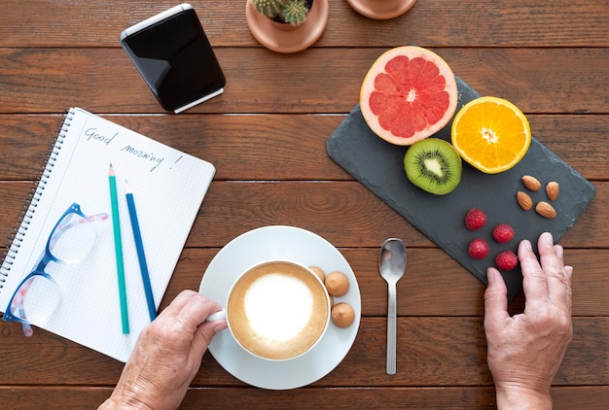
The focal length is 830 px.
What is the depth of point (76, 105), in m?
0.855
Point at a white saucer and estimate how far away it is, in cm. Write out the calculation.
Position in the image: (280, 251)
Endpoints: (267, 227), (294, 387)
Apparent size = √((294 - 267)² + (387 - 227)²) = 162 px
Actual size ≈ 15.7 cm
Depth = focal length × actual size / apparent size = 830 × 15.7 / 162 = 80.4 cm
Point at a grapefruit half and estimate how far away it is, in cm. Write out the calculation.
Position in the image: (408, 95)
Endpoints: (376, 134), (439, 56)
Apparent size = √((439 - 376)² + (134 - 56)²) = 100 px
Actual size ≈ 9.9 cm
Depth = focal length × actual size / apparent size = 830 × 9.9 / 100 = 82.2 cm
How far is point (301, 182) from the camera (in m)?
0.849
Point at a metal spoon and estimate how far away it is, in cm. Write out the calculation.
Position in the image: (392, 278)
Endpoints: (390, 373), (392, 238)
Apparent size = √((392 - 390)² + (373 - 238)²) = 135 px
Actual size ≈ 13.7 cm
Depth = focal length × actual size / apparent size = 830 × 13.7 / 135 = 84.2 cm
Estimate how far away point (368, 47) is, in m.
0.857
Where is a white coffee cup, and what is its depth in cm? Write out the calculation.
Position in the image: (276, 310)
Endpoints: (207, 318), (329, 304)
Apparent size = √((329 - 207)² + (318 - 304)²) = 123 px
Actual size ≈ 11.2 cm
Depth = focal length × actual size / apparent size = 830 × 11.2 / 123 = 75.6 cm
